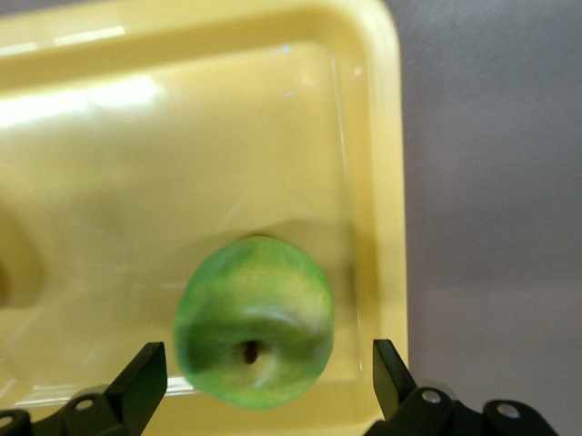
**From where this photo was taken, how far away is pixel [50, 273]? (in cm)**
21.9 centimeters

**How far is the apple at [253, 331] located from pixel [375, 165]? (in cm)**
9.0 centimeters

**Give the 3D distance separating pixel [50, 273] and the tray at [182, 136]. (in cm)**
12.8 centimeters

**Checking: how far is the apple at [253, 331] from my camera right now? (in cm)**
14.7 centimeters

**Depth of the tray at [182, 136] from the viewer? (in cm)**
18.3 centimeters

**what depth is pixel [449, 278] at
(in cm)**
21.3 centimeters

